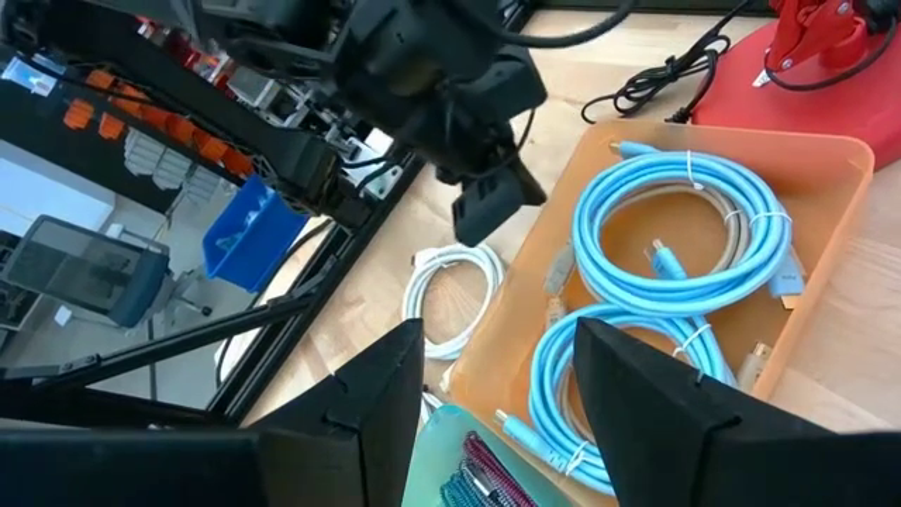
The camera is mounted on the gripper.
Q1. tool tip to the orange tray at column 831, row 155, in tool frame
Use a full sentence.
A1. To touch the orange tray at column 831, row 155, the robot must shift its gripper 20.8 centimeters right, 1.8 centimeters up and 17.1 centimeters forward.

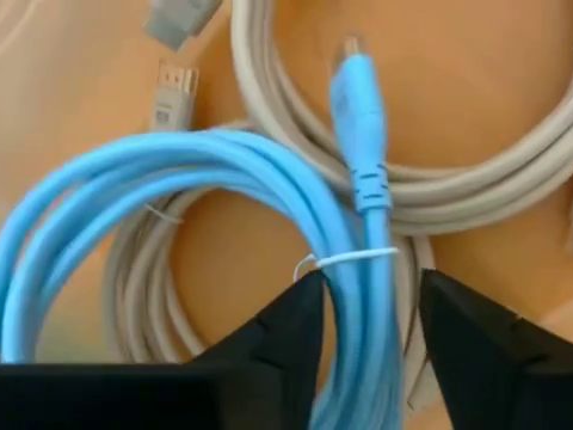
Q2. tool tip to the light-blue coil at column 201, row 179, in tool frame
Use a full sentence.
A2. To touch the light-blue coil at column 201, row 179, the robot must shift its gripper 5.2 centimeters left, 2.4 centimeters up and 2.2 centimeters forward.

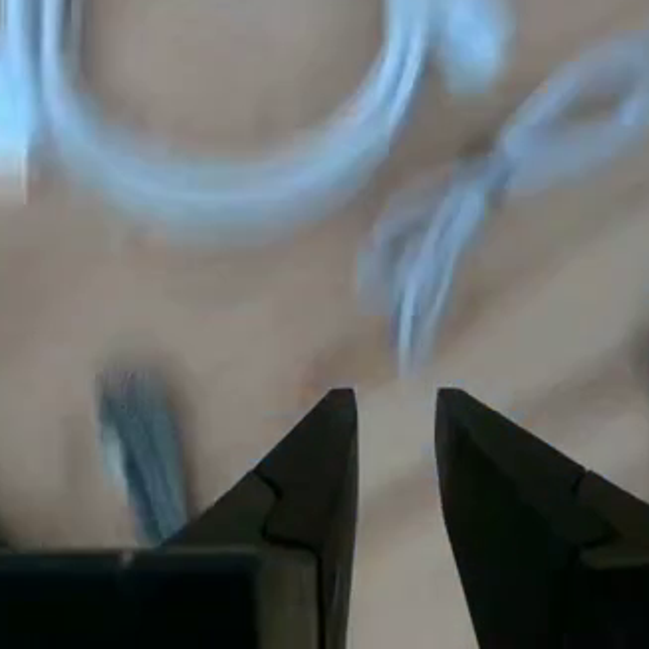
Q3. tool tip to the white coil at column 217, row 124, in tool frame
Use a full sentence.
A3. To touch the white coil at column 217, row 124, the robot must shift its gripper 4.8 centimeters left, 3.7 centimeters up and 11.9 centimeters forward.

